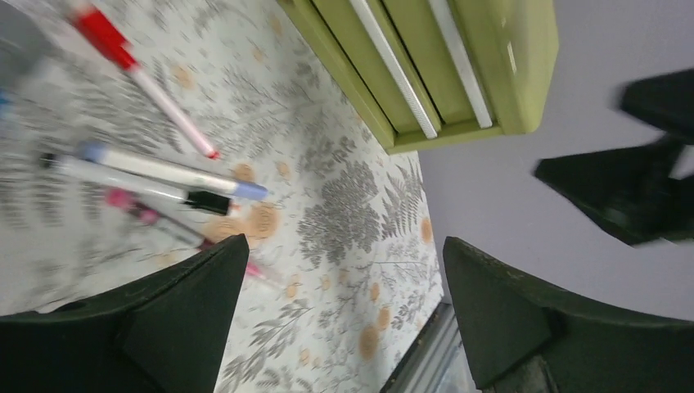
Q: To get to the red-capped marker at (90, 20), must the silver drawer handle at (379, 36) move right or left in the picture?
1. right
2. left
A: 2
Q: The red-capped marker at (90, 20) is where the silver drawer handle at (379, 36) needs to go. Does it have to move closer to the camera or farther from the camera?
1. closer
2. farther
A: 1
